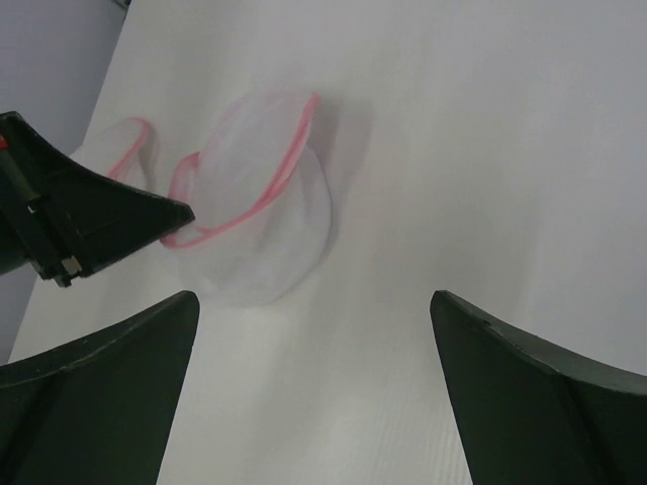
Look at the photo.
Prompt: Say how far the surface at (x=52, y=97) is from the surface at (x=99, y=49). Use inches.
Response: 5.0

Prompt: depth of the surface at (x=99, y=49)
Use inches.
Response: 27.7

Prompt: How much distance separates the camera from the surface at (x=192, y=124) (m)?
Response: 0.492

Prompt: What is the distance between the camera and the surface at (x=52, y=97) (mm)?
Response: 654

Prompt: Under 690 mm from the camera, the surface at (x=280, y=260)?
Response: yep

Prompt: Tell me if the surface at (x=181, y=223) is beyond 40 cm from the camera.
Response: nope

